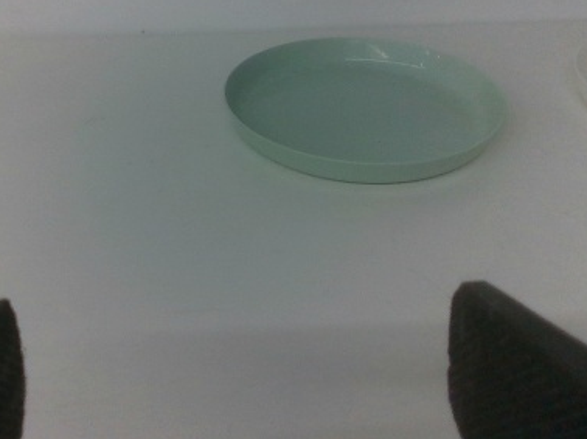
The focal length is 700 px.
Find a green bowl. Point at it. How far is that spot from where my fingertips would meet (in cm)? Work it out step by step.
Where the fingertips would meet: pixel (241, 344), depth ~ 11.9 cm
Green bowl: pixel (362, 109), depth ~ 50.1 cm
Forward = object depth - fingertip depth = 50.1 - 11.9 = 38.2 cm
Right of the fingertips ~ 9.9 cm
Down from the fingertips ~ -6.8 cm
Total distance = sqrt(forward**2 + right**2 + down**2) = sqrt(38.2**2 + 9.9**2 + (-6.8)**2) = 40.0 cm
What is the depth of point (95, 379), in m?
0.300
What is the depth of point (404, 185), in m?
0.423
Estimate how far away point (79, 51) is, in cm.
60.8
